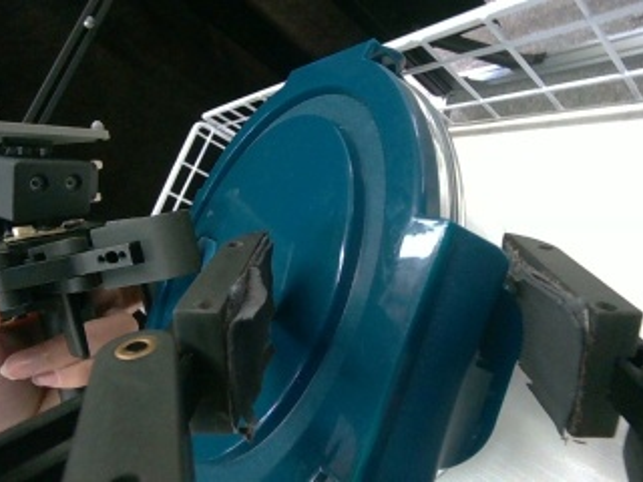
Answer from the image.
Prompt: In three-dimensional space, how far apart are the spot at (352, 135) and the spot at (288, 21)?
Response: 138.1 cm

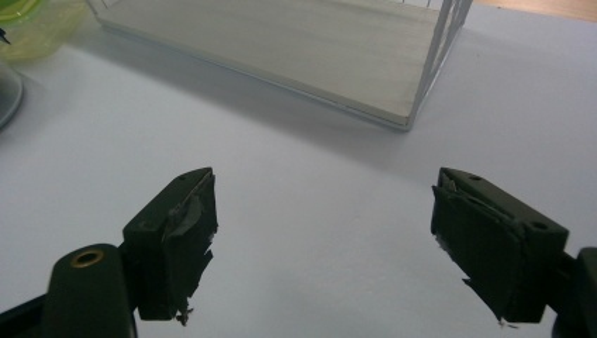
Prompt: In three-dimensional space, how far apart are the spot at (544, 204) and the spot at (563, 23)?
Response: 21.5 cm

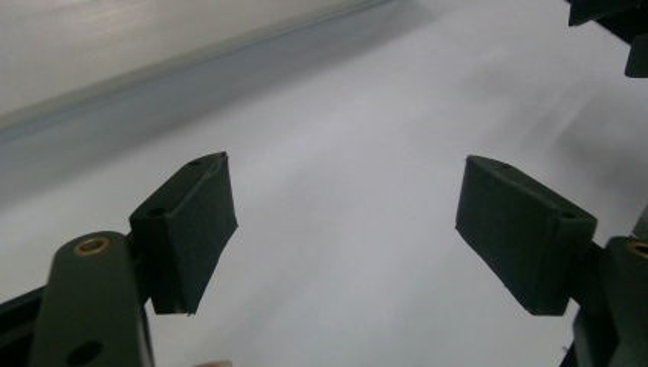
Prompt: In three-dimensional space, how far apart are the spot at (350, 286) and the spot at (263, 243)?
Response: 5.5 cm

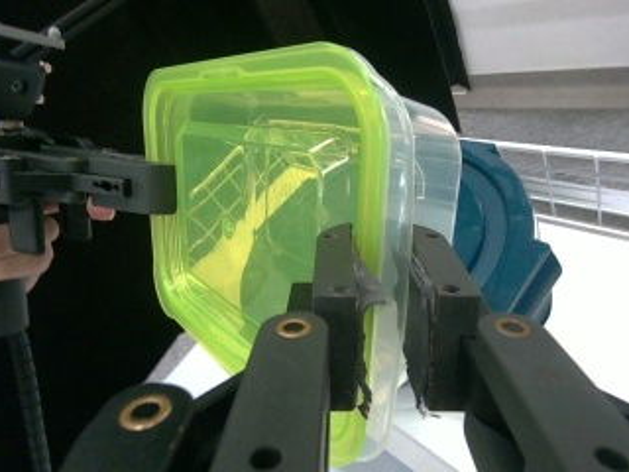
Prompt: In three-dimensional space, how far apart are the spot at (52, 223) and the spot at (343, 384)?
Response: 25.2 cm

